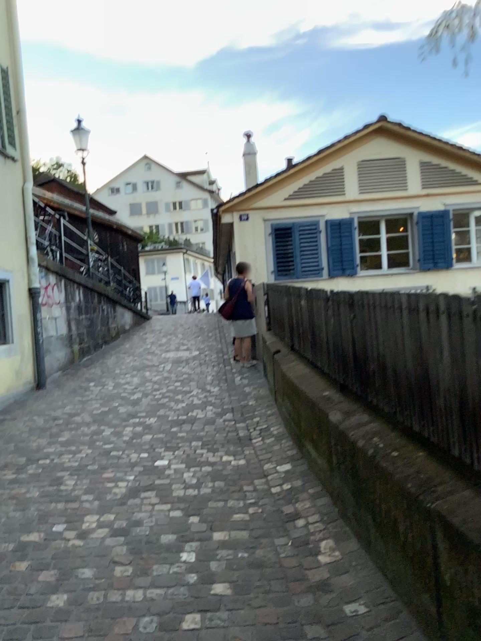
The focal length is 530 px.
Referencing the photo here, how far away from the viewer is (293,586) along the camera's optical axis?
94.8 inches

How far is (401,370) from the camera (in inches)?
90.8

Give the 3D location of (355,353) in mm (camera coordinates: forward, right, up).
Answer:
(2924, 641, -218)

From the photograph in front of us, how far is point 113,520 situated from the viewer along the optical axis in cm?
313

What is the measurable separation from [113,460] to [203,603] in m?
2.06

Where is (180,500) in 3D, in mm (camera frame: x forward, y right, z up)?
(3385, -376, -1195)

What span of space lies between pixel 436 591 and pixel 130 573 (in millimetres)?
1449

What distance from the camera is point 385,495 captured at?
218cm

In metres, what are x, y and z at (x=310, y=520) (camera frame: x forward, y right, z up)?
(2.99, 0.40, -1.17)

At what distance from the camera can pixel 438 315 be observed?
190 cm

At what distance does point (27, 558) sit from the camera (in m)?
2.73

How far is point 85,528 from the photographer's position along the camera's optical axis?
305 centimetres

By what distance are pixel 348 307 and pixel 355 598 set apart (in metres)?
1.45

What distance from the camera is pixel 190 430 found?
491cm

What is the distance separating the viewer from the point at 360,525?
2600 mm
